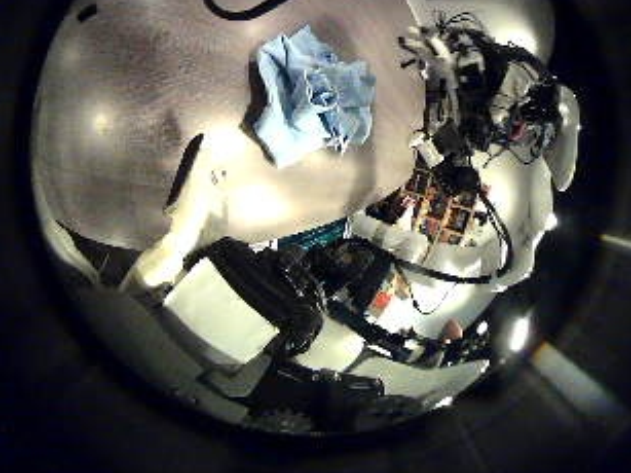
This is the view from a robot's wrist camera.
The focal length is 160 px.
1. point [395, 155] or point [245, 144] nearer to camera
It's point [245, 144].
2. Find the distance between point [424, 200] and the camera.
207.0 cm, roughly.
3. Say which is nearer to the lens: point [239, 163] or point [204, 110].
Looks like point [204, 110].
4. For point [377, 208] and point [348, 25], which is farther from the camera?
Point [377, 208] is the more distant one.
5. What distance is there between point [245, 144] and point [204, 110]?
I'd say 7.1 cm.
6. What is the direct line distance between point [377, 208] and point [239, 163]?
My estimate is 259.9 cm.
